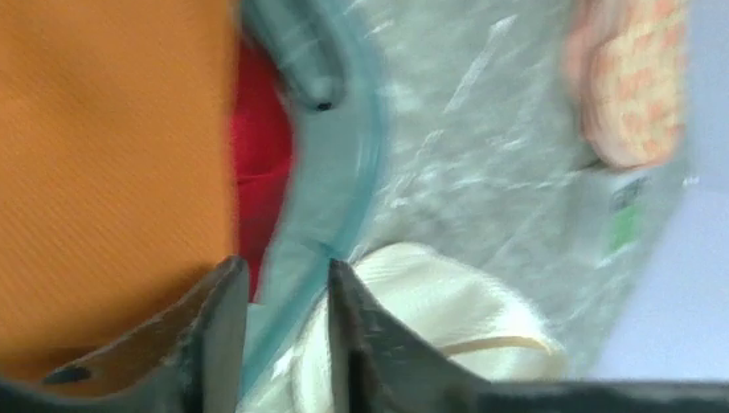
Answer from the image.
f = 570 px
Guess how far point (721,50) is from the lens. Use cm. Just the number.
74.6
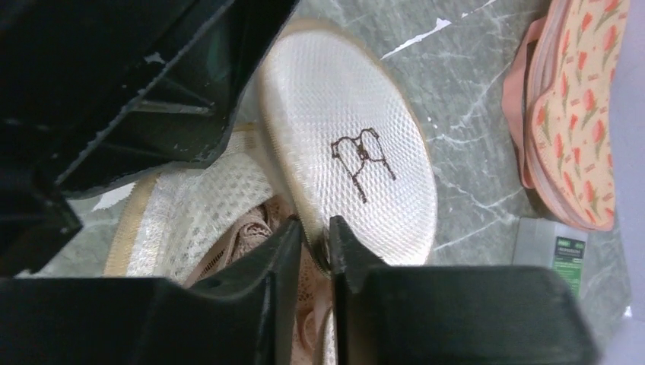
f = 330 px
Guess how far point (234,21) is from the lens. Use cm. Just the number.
7.7
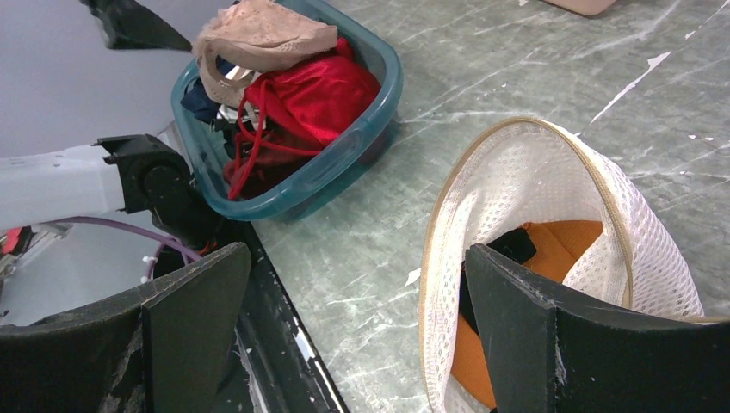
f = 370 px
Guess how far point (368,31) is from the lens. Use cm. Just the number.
41.1
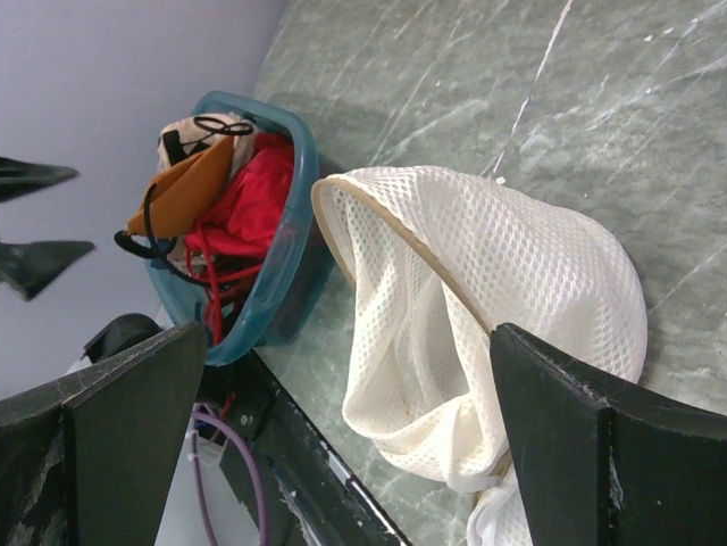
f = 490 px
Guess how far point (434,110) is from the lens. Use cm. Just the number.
42.3
